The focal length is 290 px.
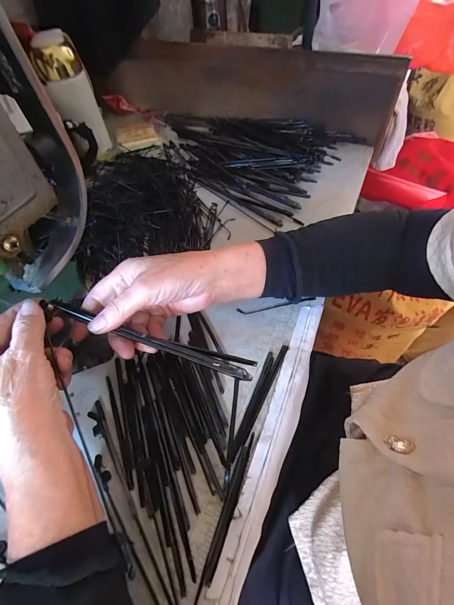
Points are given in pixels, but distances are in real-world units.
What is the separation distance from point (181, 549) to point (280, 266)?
0.235 meters

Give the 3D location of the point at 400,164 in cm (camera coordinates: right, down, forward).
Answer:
(47.1, -37.5, 79.2)

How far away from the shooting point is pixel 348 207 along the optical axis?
0.417 m

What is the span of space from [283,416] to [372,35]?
0.590 metres

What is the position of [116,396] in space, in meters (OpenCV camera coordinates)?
(-0.103, 0.088, 0.272)

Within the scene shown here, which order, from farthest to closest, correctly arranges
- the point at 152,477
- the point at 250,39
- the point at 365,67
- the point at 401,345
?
the point at 401,345 → the point at 250,39 → the point at 365,67 → the point at 152,477

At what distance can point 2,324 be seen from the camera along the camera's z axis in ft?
0.739

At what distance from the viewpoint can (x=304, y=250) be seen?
0.279 meters

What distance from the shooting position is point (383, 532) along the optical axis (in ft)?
0.585

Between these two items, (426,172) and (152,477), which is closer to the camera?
(152,477)

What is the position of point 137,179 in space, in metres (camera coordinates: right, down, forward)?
(-0.140, -0.192, 0.456)

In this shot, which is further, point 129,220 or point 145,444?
point 129,220

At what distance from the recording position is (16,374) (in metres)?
0.189

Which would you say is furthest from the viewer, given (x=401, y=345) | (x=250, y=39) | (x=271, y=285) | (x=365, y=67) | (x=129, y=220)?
(x=401, y=345)

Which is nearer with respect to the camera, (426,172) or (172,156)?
(172,156)

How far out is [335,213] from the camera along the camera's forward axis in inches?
15.99

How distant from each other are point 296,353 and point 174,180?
1.100ft

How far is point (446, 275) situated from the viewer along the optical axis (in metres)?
0.248

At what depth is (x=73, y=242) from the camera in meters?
0.253

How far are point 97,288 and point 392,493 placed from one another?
27.5 cm

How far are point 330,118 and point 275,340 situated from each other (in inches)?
18.02

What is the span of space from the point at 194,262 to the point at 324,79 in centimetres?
43.4

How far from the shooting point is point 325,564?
0.869ft
